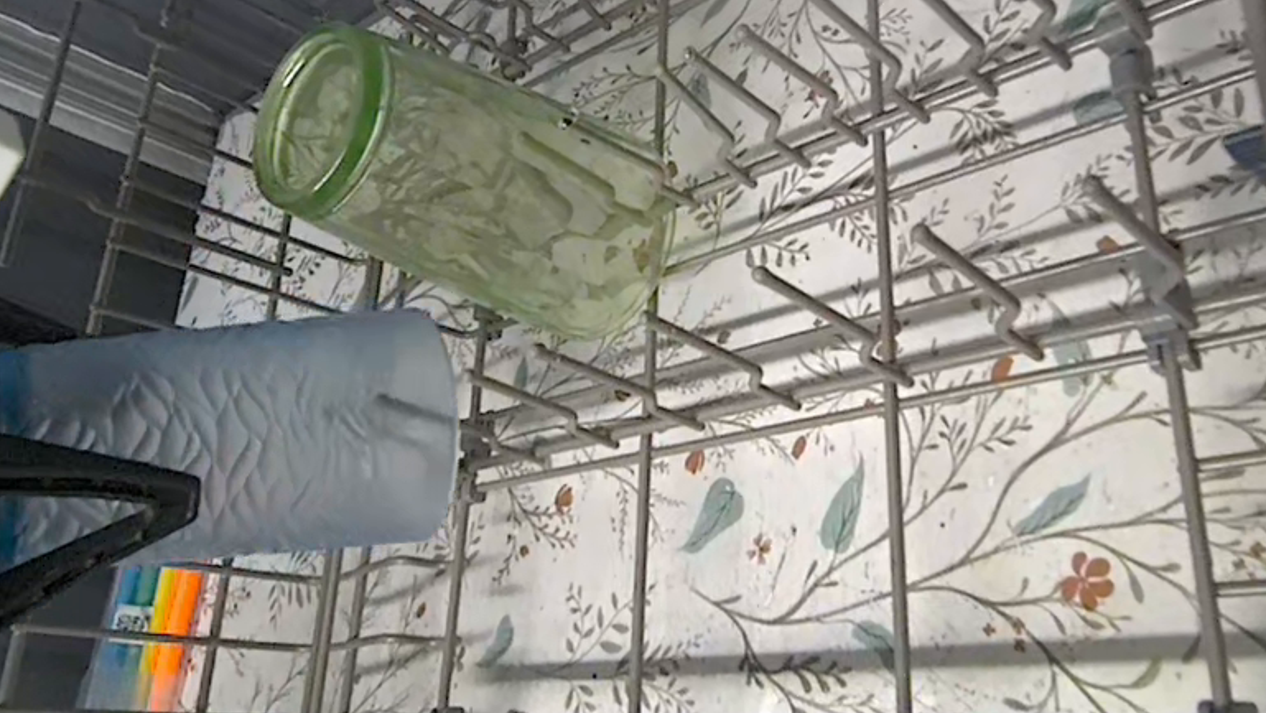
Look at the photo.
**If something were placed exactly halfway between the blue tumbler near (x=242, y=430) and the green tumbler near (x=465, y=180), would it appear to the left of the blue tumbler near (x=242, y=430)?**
no

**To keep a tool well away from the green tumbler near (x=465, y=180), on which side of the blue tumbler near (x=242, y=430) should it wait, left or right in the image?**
left

